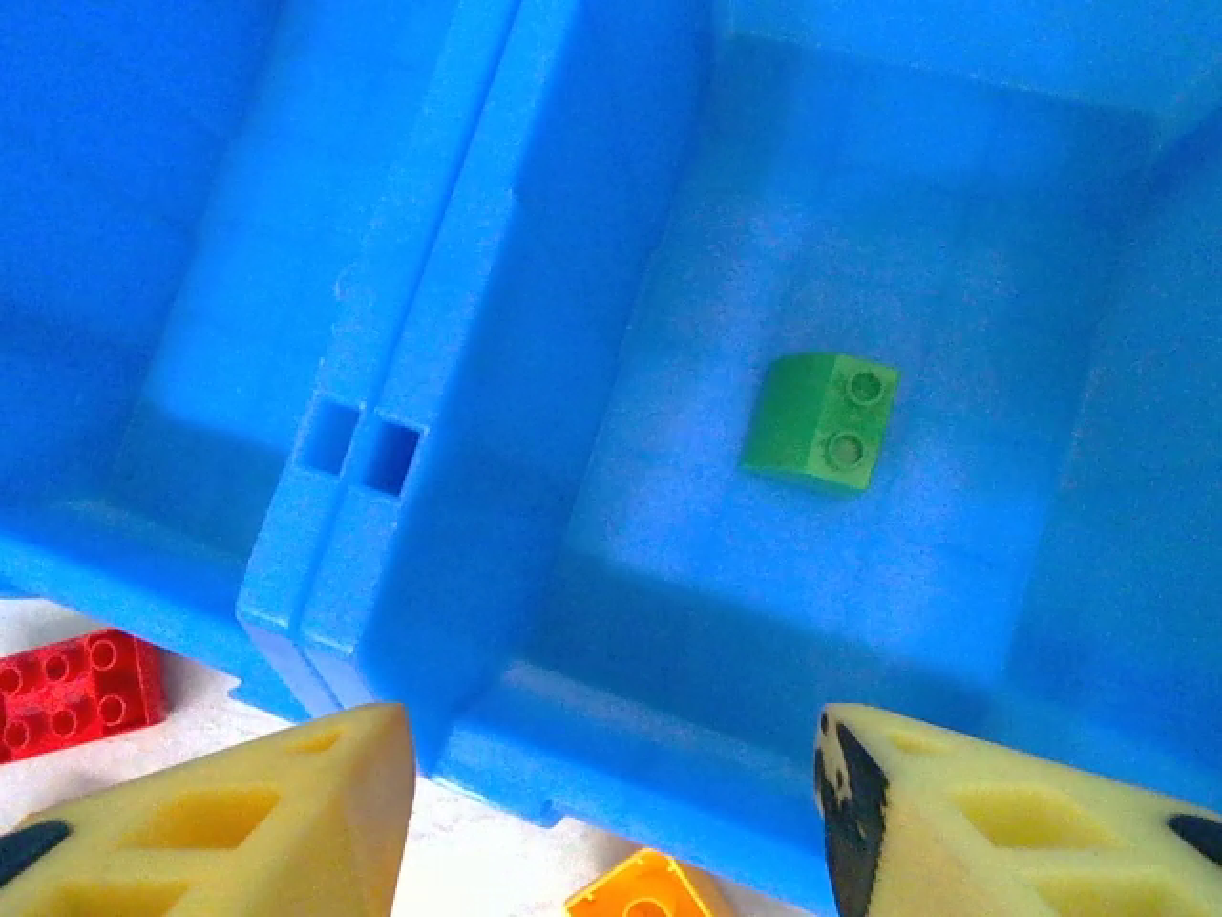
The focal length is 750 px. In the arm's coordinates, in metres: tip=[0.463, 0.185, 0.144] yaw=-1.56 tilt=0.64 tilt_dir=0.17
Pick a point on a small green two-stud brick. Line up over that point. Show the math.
Small green two-stud brick: at (821, 423)
Going straight down, the gripper lands at: (664, 657)
Error right in the image: about 0.042 m
Error up in the image: about 0.059 m
Image right, in the arm's axes = (cos(yaw), sin(yaw)) = (cos(-1.56), sin(-1.56)) = (0.011, -1.000)
Image up, in the arm's axes = (-sin(yaw), cos(yaw)) = (1.000, 0.011)
Move = error right * image right + error up * image up = 0.042 * (0.011, -1.000) + 0.059 * (1.000, 0.011) = (0.059, -0.041) m
Goal = tip + move = (0.463, 0.185) + (0.059, -0.041) = (0.522, 0.144) m
Distance to move = sqrt(0.059^2 + (-0.041)^2) = 0.072 m
Already lined up (within 0.02 m)? 0.072 >= 0.02, so no
